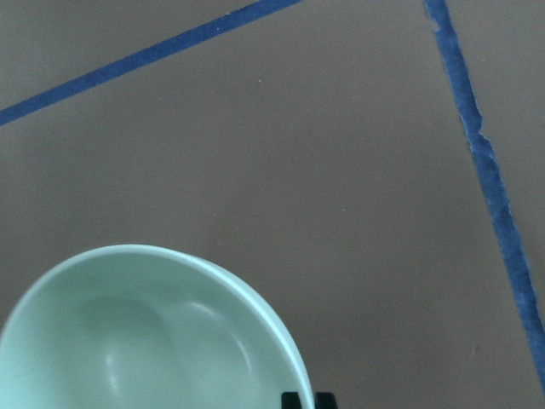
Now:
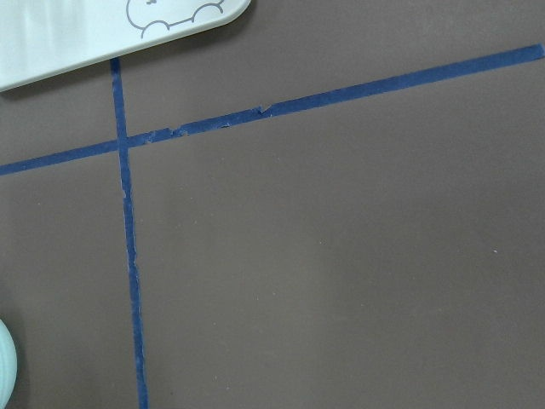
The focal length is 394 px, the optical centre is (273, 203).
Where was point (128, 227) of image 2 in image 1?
[459, 76]
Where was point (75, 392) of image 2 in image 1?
[396, 377]
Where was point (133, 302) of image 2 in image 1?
[495, 199]
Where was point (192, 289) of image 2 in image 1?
out of view
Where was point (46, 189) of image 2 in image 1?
[273, 52]
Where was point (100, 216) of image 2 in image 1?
[396, 71]
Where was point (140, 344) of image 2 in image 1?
[525, 269]
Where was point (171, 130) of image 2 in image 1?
out of view
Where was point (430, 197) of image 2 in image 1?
out of view
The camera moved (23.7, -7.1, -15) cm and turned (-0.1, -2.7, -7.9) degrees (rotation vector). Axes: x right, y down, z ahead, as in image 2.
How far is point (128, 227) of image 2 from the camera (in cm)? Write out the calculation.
In image 1: (459, 76)
Lens distortion: small
With the camera's turn undone = (459, 76) rotated by (0.1, 2.7, 7.9) degrees = (499, 101)
Disparity in x = 499 − 128 = 371 px
Pixels from centre = 499 − 273 = 226 px
Depth = (focal length × move right − pixels from centre × move ahead) / disparity = (394 × 23.7 − 226 × (-15)) / 371 = (9337.8 − (-3390)) / 371 = 12727.8 / 371 = 34.3 cm
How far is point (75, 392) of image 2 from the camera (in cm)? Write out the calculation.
In image 1: (396, 377)
Lens distortion: small
With the camera's turn undone = (396, 377) rotated by (0.1, 2.7, 7.9) degrees = (391, 395)
Disparity in x = 391 − 75 = 316 px
Pixels from centre = 391 − 273 = 118 px
Depth = (focal length × move right − pixels from centre × move ahead) / disparity = (394 × 23.7 − 118 × (-15)) / 316 = (9337.8 − (-1770)) / 316 = 11107.8 / 316 = 35.2 cm
